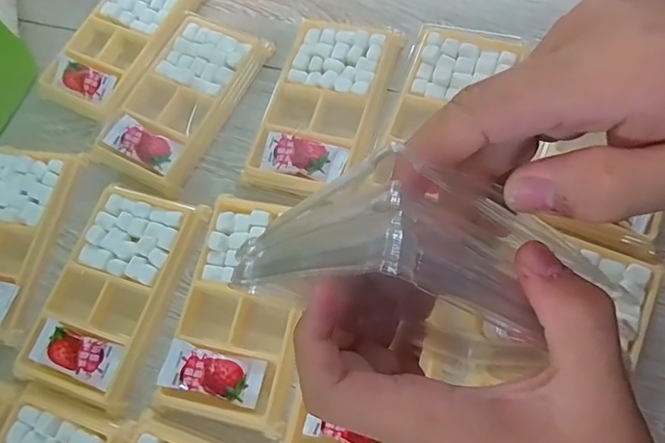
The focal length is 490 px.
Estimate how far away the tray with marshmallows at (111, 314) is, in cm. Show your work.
Endpoints: (154, 196), (66, 394)
Physical size ≈ 13.7 cm
Size in the image = √((154 − 66)² + (394 − 196)²) = 217 px
Distance from the camera = focal length × physical size / size in the image = 490 × 13.7 / 217 = 30.9 cm
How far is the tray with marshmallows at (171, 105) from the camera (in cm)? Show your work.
Endpoints: (230, 28), (131, 178)
Physical size ≈ 12.9 cm
Size in the image = √((230 − 131)² + (178 − 28)²) = 180 px
Distance from the camera = focal length × physical size / size in the image = 490 × 12.9 / 180 = 35.1 cm
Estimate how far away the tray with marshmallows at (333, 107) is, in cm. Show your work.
Endpoints: (357, 25), (291, 194)
Physical size ≈ 12.5 cm
Size in the image = √((357 − 291)² + (194 − 25)²) = 181 px
Distance from the camera = focal length × physical size / size in the image = 490 × 12.5 / 181 = 33.8 cm
